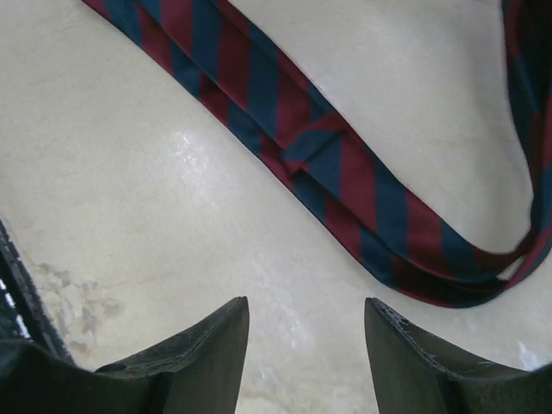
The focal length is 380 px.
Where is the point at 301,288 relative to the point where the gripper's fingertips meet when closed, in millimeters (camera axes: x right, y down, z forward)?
(6, 16, 101)

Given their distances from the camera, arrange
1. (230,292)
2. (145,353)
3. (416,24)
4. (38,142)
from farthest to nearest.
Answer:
(38,142) → (230,292) → (416,24) → (145,353)

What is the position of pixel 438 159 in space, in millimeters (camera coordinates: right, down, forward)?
(100, -29, 222)

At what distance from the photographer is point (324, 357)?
0.242 m

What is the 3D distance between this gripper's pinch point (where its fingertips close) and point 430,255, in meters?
0.107

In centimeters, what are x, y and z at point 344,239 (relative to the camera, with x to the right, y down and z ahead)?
(4.3, 2.0, 22.7)

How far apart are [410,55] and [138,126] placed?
0.192m

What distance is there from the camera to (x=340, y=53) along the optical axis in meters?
0.237

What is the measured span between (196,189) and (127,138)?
0.214 ft

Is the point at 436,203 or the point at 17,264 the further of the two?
the point at 17,264

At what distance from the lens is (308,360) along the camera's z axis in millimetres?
245

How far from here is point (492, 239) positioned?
0.700ft

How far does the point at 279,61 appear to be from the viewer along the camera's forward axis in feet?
0.801

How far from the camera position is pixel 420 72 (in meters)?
0.224

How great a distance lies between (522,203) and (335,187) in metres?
0.112

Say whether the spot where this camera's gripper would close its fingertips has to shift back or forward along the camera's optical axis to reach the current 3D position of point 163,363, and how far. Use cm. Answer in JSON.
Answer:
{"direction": "back", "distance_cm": 6.7}

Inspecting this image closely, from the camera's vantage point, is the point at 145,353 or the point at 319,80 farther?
the point at 319,80

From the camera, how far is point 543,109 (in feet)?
0.660

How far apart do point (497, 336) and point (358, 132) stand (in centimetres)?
15.2

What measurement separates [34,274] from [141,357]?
0.878 feet

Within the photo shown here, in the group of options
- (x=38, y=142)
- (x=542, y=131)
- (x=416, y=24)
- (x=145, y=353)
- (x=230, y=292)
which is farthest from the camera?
(x=38, y=142)

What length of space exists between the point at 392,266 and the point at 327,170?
0.231 feet

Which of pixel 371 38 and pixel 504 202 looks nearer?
pixel 504 202

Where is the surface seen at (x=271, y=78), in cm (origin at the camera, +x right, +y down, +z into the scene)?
(-0.2, -8.2, 24.1)

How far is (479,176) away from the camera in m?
0.215

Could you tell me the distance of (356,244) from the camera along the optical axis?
0.739 ft

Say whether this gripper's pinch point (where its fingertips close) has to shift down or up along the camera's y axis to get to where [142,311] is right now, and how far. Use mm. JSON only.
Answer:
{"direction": "down", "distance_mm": 38}
